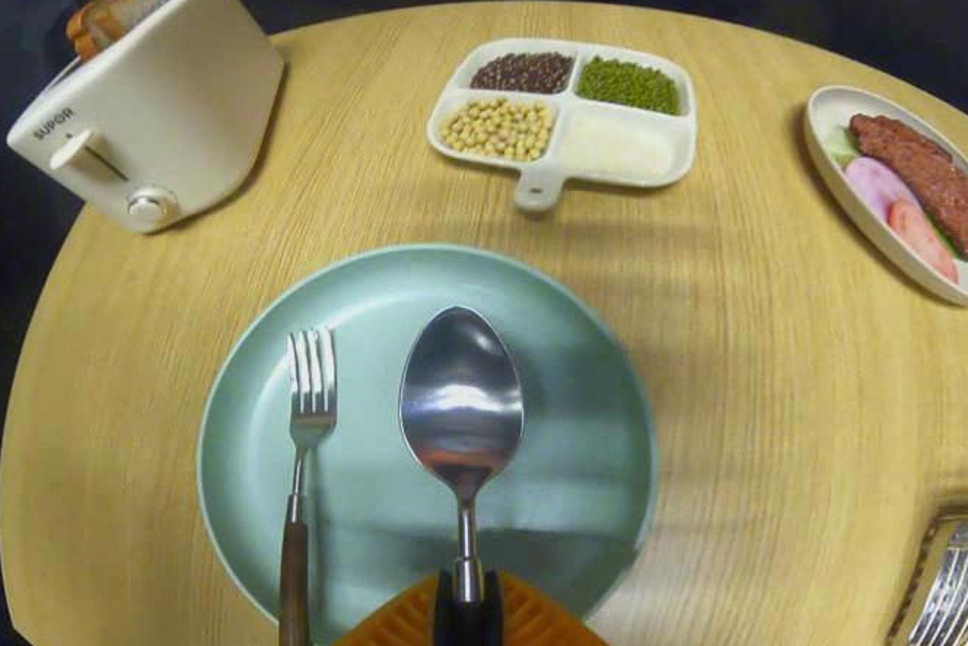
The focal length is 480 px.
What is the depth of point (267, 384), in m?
0.235
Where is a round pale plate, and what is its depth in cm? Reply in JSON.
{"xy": [564, 509], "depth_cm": 20.3}
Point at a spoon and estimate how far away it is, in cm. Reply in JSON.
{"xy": [461, 390], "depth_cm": 16.1}
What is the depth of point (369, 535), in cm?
21.6
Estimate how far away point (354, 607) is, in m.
0.203
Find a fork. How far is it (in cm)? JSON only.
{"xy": [312, 341], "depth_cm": 23.9}
